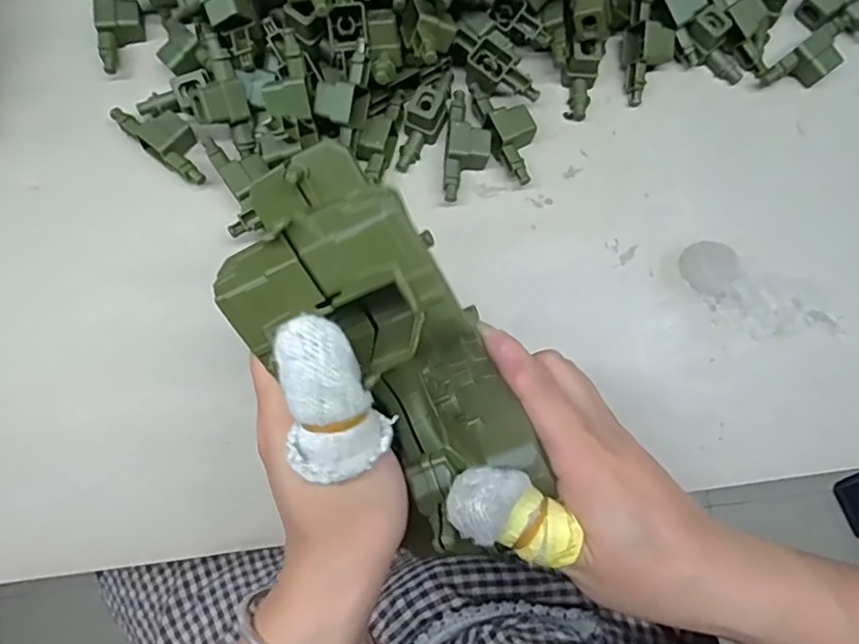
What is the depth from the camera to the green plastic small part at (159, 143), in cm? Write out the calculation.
Edges: (111, 109), (204, 182)
Real span across the view: about 6.8 cm
Span in the image = sqrt((204 - 111)^2 + (182 - 109)^2) = 118 px
Focal length: about 600 px
Distance = focal length * real span / span in the image = 600 * 6.8 / 118 = 34.6 cm
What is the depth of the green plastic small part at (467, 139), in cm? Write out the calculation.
Edges: (462, 90), (451, 202)
Real span across the view: about 6.6 cm
Span in the image = sqrt((462 - 451)^2 + (202 - 90)^2) = 113 px
Distance = focal length * real span / span in the image = 600 * 6.6 / 113 = 35.0 cm
